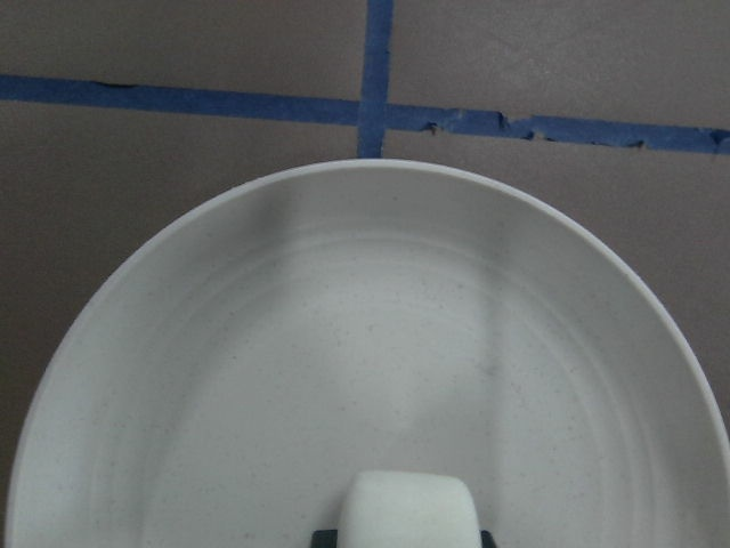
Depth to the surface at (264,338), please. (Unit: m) 0.173m
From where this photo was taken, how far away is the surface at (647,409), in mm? 162mm
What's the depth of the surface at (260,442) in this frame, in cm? 16.8cm
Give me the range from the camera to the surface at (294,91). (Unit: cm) 19.5cm
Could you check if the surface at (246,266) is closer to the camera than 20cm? yes
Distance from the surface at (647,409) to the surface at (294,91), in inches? 6.3in
